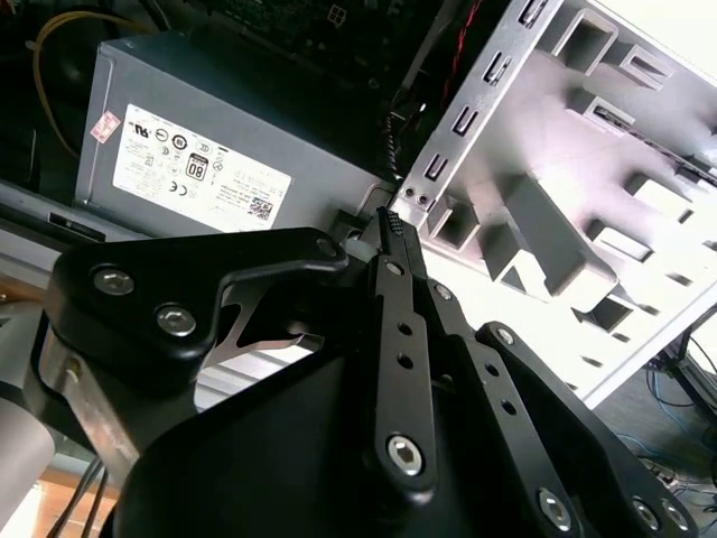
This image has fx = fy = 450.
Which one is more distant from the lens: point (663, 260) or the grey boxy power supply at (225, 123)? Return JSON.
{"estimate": "point (663, 260)"}
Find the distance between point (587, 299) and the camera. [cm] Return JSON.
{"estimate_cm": 25.2}
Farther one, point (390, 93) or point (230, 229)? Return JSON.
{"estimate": "point (390, 93)"}
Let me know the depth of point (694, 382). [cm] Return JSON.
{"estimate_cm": 107.0}
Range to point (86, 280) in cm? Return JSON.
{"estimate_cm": 7.5}
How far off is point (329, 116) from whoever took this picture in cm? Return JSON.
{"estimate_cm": 25.1}
